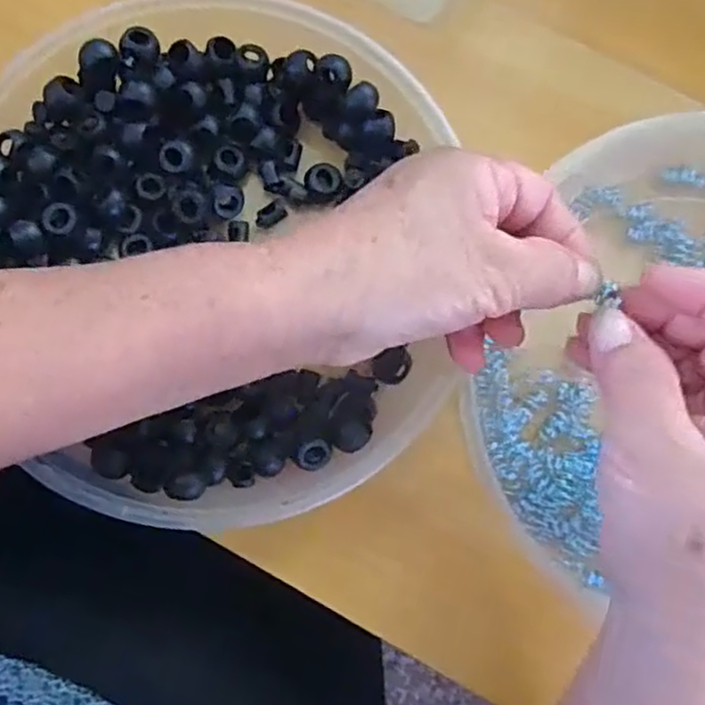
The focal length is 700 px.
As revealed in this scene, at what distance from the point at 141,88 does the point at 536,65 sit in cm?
21.5

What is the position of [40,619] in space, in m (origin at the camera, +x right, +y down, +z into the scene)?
(-0.191, 0.161, 0.407)

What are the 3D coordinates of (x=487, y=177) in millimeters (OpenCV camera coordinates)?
(42, -57, 234)

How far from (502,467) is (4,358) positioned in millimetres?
216

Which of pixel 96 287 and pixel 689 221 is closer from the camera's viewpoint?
pixel 96 287

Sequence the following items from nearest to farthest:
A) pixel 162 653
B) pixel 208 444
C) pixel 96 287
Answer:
pixel 96 287 → pixel 208 444 → pixel 162 653

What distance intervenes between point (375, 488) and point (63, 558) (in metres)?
0.211

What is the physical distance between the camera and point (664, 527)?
223mm

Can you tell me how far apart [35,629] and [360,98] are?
352 millimetres

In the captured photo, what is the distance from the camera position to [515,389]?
1.085 ft

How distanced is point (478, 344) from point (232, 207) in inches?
5.13

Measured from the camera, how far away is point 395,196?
0.722 ft

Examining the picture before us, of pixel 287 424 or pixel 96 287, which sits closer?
pixel 96 287

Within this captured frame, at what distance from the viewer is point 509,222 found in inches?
9.88

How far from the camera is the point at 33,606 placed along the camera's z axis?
40.4cm

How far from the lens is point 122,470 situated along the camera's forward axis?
0.932 ft

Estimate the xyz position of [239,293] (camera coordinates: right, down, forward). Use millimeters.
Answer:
(-34, -18, 204)

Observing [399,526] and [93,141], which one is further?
[399,526]

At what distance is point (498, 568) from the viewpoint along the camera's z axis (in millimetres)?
342

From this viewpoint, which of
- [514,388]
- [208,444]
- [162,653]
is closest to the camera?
[208,444]

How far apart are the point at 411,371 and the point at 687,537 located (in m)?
0.128

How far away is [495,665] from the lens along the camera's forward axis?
13.03 inches

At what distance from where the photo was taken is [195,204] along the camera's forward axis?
0.991 ft
